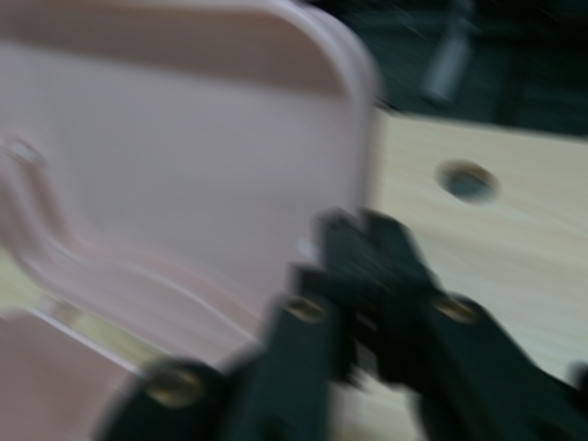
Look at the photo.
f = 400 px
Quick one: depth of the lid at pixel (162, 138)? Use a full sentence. The range from the camera to the lid at pixel (162, 138) is 188 mm.
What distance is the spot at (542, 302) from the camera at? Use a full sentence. Looking through the camera, the spot at (542, 302) is about 301 mm away.
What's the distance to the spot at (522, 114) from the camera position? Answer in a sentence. The camera's distance to the spot at (522, 114) comes out to 1284 mm.
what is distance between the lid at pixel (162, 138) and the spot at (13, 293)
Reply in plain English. Straight-line distance, the lid at pixel (162, 138) to the spot at (13, 293): 337 mm.
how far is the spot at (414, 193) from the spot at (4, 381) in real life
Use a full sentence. The spot at (4, 381) and the spot at (414, 193) sit about 348 mm from each other.
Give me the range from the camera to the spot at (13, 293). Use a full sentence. The spot at (13, 293) lies at roughly 419 mm from the camera.
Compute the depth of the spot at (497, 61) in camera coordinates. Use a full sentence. Looking through the camera, the spot at (497, 61) is about 1466 mm away.
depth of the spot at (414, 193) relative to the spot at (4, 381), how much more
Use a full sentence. The range offset of the spot at (414, 193) beyond the spot at (4, 381) is 137 mm.
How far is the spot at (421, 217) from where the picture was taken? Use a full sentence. Looking through the camera, the spot at (421, 217) is about 372 mm away.
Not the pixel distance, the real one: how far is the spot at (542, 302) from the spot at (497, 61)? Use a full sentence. The direct distance between the spot at (542, 302) and the spot at (497, 61) works out to 1465 mm.
